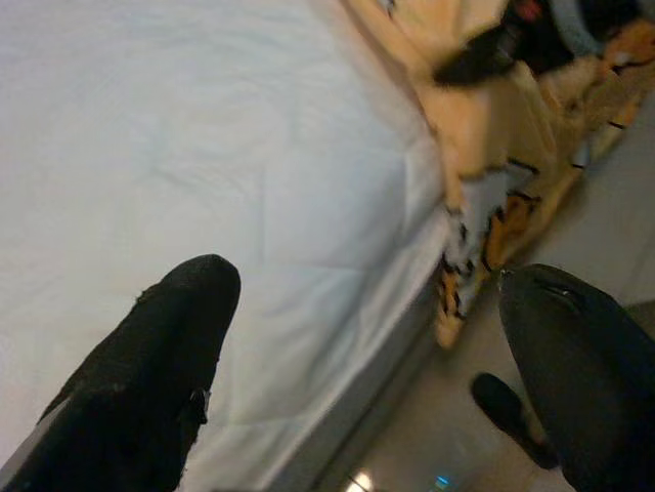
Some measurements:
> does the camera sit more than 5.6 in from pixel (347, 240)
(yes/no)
yes
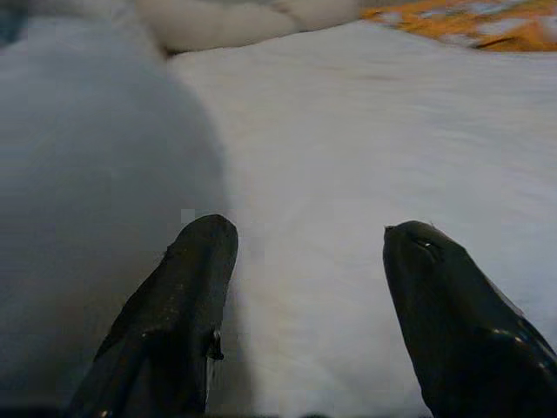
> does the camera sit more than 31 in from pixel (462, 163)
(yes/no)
no
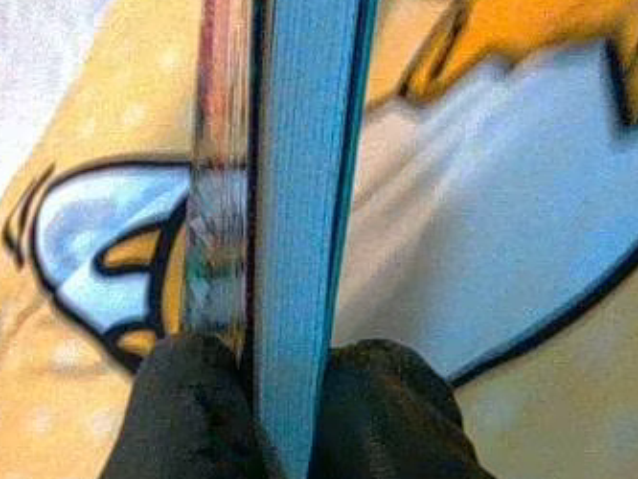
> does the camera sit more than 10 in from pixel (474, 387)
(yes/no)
no
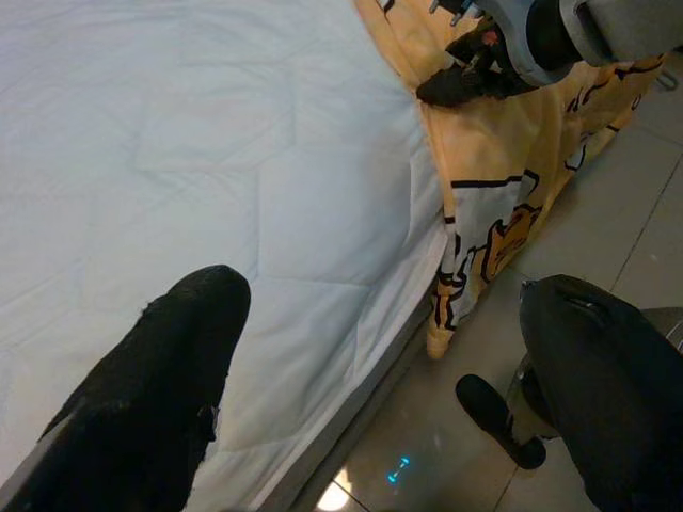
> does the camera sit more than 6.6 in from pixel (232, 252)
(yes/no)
yes
